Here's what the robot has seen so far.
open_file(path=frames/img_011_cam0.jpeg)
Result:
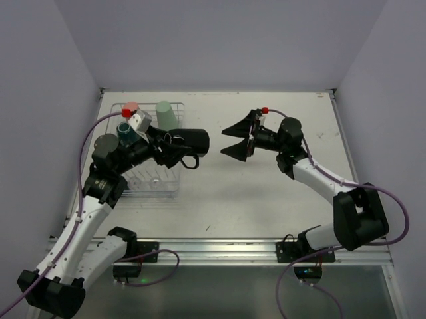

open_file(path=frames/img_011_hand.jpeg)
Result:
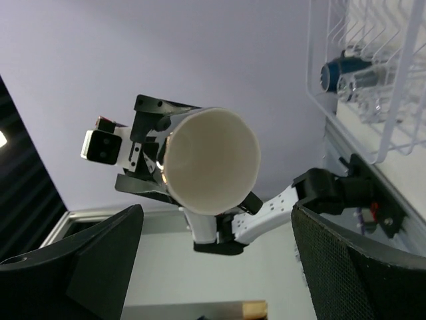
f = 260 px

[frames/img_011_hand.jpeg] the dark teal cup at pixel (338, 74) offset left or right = 20.4 centimetres right
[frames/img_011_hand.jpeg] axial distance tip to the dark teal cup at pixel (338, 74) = 31.5 centimetres
